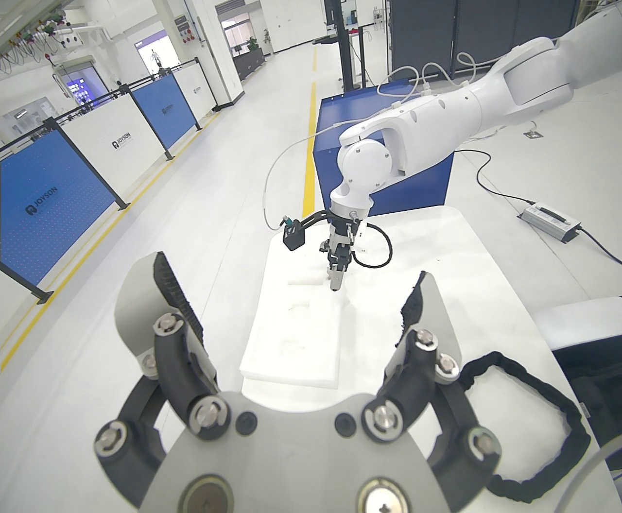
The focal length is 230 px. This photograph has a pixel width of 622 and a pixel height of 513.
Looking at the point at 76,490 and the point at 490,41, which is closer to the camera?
the point at 76,490

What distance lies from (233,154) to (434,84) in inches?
123.41

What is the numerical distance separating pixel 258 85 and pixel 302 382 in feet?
23.976

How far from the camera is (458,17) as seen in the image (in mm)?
2647

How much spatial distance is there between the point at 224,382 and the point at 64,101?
22.463 feet

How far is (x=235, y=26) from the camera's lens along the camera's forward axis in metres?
5.527

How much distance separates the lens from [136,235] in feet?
7.968

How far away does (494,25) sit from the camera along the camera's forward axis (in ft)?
8.679

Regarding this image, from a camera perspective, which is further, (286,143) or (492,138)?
(286,143)

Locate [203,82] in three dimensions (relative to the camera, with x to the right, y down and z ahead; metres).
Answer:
(-2.092, -3.981, 4.991)

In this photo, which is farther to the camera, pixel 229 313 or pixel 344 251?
pixel 229 313

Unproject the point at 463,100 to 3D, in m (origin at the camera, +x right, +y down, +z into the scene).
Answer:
(0.241, -0.233, 0.319)

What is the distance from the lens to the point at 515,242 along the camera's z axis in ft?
4.020

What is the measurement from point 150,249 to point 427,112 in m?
2.424

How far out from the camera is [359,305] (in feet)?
1.827

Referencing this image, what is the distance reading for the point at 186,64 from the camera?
4628 millimetres

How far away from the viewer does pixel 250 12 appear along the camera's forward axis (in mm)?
5343
